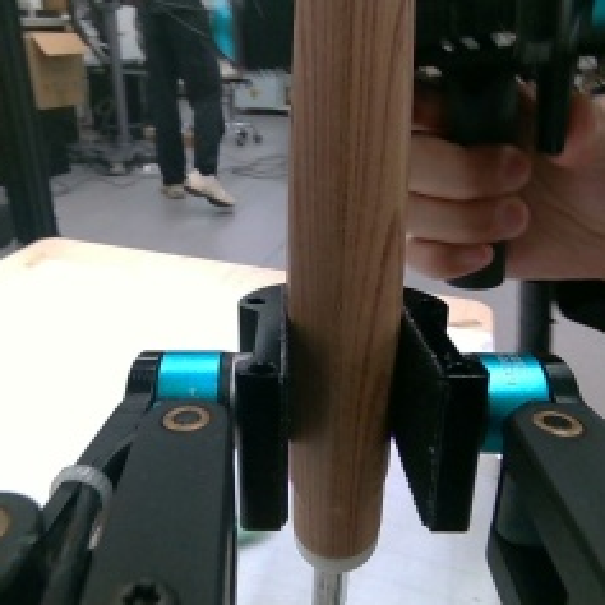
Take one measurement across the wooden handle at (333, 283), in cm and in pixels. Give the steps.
True size ≈ 1.6 cm
Edges: (290, 282), (400, 286)
Size in pixels = √((400 − 290)² + (286 − 282)²) = 110 px
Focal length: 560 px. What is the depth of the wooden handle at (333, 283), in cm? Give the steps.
Depth = focal length × true size / size in pixels = 560 × 1.6 / 110 = 8.1 cm
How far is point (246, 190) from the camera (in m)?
3.09
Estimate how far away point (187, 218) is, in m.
2.65
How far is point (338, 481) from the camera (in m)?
0.09
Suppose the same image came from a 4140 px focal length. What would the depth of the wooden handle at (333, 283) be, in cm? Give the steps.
Depth = focal length × true size / size in pixels = 4140 × 1.6 / 110 = 60.2 cm
